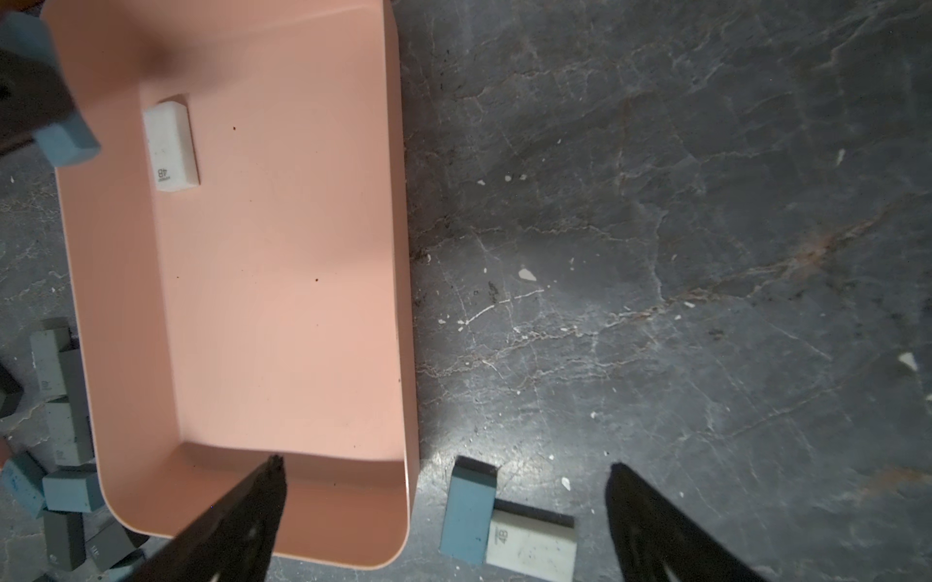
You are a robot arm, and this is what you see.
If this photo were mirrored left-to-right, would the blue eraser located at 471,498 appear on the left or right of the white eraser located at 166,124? left
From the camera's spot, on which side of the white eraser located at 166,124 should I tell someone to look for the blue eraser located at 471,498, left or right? right
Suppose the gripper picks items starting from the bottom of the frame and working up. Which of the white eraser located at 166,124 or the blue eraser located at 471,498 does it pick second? the white eraser
